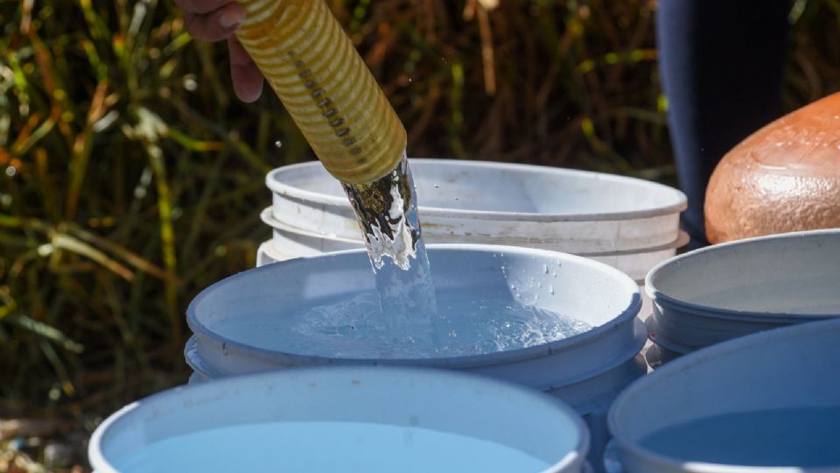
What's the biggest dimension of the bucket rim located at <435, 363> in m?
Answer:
0.26 m.
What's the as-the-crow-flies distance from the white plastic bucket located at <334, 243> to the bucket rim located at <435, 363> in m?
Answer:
0.40 m.
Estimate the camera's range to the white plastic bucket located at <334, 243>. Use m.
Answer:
1.34 m.
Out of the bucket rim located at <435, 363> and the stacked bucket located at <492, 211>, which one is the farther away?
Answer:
The stacked bucket.
